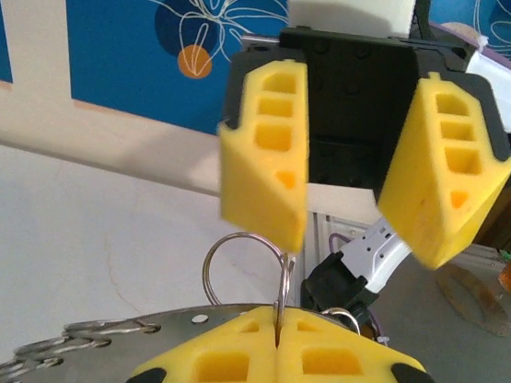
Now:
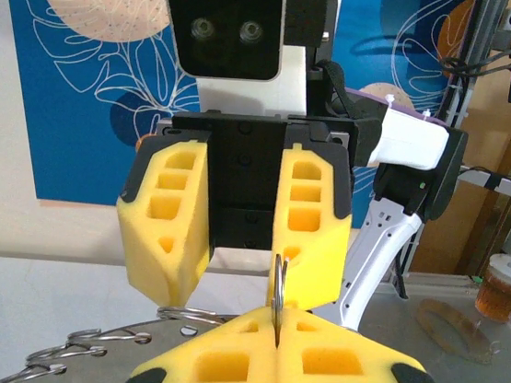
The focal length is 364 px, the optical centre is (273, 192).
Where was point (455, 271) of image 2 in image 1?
[481, 240]
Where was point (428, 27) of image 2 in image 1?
out of view
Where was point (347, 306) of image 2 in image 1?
[381, 256]
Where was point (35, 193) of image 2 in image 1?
[70, 92]
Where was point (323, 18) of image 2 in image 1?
moved
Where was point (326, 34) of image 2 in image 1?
out of view
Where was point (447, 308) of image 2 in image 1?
[470, 277]
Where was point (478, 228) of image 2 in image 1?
out of view
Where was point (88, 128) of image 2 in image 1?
[131, 29]
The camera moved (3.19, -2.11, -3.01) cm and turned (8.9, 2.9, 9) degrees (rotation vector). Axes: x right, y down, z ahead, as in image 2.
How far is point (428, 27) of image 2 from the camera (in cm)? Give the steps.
In image 1: out of view, so can't triangulate
Depth by eye ≈ 64.0 cm
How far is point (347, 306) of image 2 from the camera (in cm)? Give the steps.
In image 1: (381, 256)
Lens distortion: small
Corrected for the turn = (381, 256) rotated by (-8.9, -2.9, -9) degrees = (378, 298)
Disparity in x = 378 − 347 = 31 px
Pixels from centre = 378 − 273 = 105 px
Depth = (focal length × move right − pixels from centre × move ahead) / disparity = (364 × 3.19 − 105 × (-3.01)) / 31 = (1161.16 − (-316.05)) / 31 = 1477.21 / 31 = 47.7 cm
